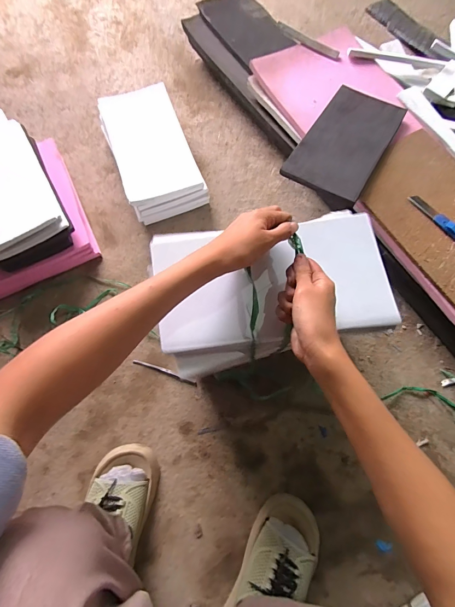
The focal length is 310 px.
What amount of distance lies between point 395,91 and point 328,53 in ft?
0.587

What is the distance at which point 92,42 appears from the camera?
872 millimetres

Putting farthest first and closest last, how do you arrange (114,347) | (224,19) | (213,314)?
(224,19), (213,314), (114,347)

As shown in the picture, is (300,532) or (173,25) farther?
(173,25)

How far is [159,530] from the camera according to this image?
1.662ft

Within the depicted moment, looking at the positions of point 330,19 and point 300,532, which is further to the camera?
point 330,19

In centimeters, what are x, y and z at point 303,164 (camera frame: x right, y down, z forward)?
(14.7, -26.8, 59.9)

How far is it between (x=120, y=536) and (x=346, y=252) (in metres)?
0.487

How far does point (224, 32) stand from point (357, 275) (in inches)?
30.52

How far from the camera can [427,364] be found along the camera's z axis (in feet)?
1.954

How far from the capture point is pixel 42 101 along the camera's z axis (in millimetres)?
806

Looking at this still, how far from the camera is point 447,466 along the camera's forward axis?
1.753ft

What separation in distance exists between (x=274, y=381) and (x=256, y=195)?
41.3 centimetres

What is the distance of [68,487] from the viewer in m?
0.519

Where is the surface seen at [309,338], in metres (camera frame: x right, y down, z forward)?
(0.077, 0.033, 0.292)

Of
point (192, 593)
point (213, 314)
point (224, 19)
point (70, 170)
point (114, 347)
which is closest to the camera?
point (114, 347)

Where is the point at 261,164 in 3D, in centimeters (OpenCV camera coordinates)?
(8.0, -32.8, 73.0)

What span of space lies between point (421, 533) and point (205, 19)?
1.060 metres

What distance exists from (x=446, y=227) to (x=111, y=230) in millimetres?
668

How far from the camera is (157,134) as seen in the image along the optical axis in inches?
25.59

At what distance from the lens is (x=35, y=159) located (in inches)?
24.27

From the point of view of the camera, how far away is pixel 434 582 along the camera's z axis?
0.762 feet
